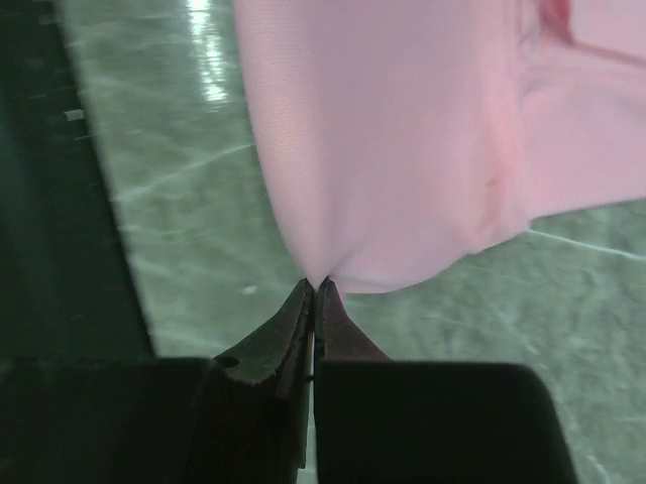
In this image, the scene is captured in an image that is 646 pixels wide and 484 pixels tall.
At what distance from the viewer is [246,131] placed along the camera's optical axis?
0.242m

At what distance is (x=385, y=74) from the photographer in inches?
8.82

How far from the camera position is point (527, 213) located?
0.248 meters

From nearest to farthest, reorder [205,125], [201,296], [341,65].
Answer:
[341,65], [205,125], [201,296]

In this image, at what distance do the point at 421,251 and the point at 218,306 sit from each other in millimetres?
139

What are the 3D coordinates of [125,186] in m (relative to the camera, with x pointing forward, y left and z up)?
(0.248, 0.129, 0.034)

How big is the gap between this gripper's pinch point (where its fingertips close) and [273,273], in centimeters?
11.9

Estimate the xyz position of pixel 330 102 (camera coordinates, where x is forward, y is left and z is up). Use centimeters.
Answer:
(21.1, 0.0, 7.3)

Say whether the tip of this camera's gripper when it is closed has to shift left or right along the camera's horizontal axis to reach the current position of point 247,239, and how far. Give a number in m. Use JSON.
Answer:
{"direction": "left", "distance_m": 0.048}

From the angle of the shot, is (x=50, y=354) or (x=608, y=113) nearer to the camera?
(x=608, y=113)

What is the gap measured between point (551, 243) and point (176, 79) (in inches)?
10.23

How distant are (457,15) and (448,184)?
94mm

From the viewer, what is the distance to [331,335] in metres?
0.092

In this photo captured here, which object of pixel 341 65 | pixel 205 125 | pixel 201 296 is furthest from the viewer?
pixel 201 296

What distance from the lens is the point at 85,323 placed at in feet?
0.874

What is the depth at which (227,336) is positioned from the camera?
274 mm

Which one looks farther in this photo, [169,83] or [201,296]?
[201,296]

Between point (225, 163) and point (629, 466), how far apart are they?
37.9 centimetres

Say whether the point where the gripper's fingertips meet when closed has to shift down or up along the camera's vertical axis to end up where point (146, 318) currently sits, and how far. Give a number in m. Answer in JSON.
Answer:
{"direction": "down", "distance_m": 0.035}

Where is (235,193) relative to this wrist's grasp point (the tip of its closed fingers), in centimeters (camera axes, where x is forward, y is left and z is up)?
(10.1, 5.5, 4.8)

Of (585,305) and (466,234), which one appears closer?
(466,234)

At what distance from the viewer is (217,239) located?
257mm

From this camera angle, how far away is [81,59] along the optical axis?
230 mm

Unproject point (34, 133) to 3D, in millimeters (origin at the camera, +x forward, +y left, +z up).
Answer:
(236, 178, 64)

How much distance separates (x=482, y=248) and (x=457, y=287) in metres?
0.033

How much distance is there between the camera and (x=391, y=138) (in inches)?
9.12
